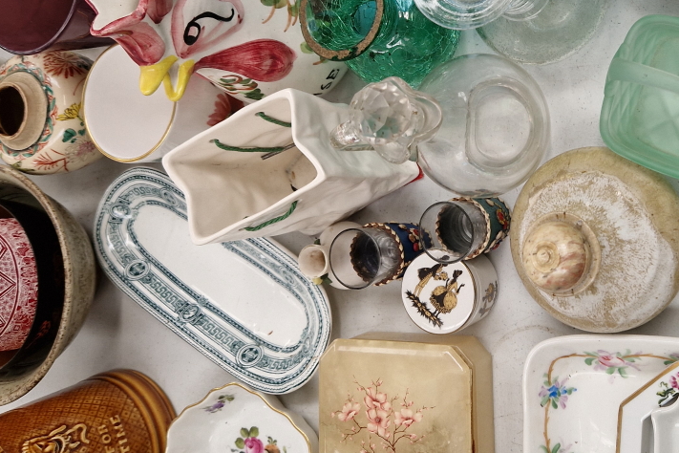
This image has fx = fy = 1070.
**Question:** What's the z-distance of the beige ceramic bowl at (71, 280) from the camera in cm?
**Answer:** approximately 83.3 cm

